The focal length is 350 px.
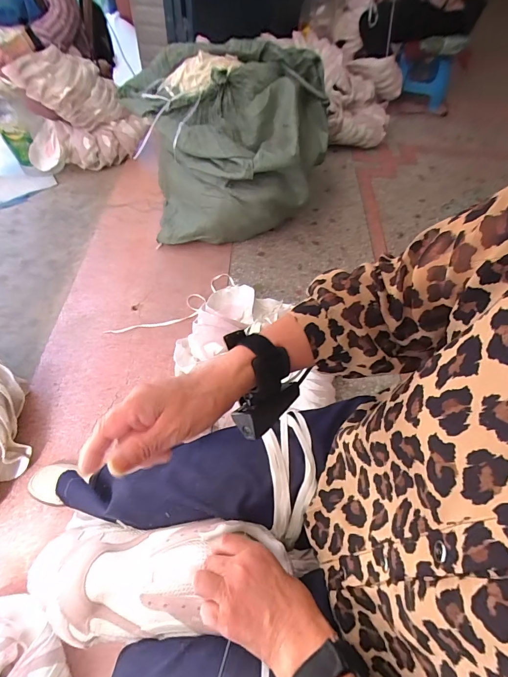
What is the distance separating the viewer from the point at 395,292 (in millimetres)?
302

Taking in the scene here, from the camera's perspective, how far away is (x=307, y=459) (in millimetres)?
413

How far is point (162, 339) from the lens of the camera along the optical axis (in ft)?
3.478

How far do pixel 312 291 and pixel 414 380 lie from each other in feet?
0.415

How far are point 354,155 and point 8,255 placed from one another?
1.601 m

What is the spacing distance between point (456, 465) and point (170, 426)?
189 mm

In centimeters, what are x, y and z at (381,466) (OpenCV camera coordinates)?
(10.6, 10.7, 28.7)

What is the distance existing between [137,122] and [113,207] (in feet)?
1.185

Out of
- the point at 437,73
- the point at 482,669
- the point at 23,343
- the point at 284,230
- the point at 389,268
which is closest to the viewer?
the point at 482,669

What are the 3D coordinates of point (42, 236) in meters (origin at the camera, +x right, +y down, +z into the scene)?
(-0.780, -0.377, 1.276)

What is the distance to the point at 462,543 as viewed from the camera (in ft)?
0.623

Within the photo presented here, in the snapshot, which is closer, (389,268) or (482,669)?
(482,669)

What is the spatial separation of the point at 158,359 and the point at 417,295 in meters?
0.828

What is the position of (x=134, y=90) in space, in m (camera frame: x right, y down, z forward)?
(-0.387, -0.806, 1.123)

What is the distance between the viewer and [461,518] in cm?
19.3

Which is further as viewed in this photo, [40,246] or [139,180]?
[139,180]

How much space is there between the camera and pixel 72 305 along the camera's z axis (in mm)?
1101

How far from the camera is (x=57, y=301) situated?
1119 mm

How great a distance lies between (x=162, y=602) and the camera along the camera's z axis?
351 millimetres

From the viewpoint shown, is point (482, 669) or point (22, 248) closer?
point (482, 669)

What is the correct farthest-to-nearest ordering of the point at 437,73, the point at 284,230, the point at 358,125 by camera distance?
the point at 437,73, the point at 358,125, the point at 284,230

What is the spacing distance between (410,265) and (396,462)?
16.4 cm

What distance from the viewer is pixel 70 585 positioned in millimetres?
358
